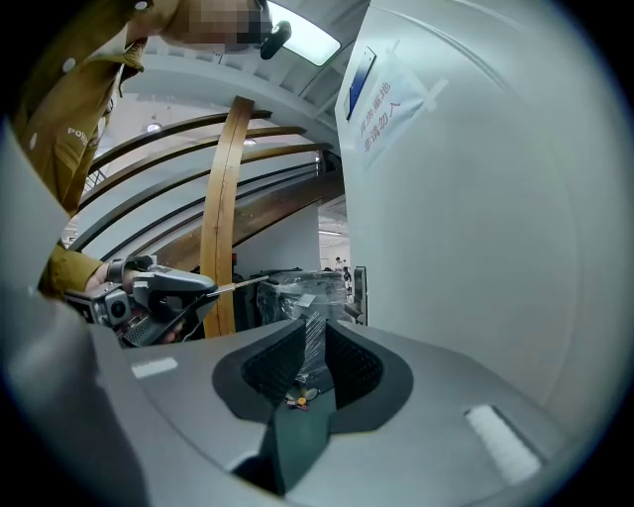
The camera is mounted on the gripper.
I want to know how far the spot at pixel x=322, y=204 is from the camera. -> Close to 276.0 centimetres.
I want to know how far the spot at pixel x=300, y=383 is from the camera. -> Close to 96.7 centimetres.
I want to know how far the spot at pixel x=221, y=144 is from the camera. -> Close to 64.0 centimetres.
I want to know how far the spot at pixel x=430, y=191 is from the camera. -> Close to 20.3 centimetres.
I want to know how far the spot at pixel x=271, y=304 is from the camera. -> Close to 108.6 centimetres.
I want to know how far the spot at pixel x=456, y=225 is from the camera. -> Close to 16.5 centimetres.
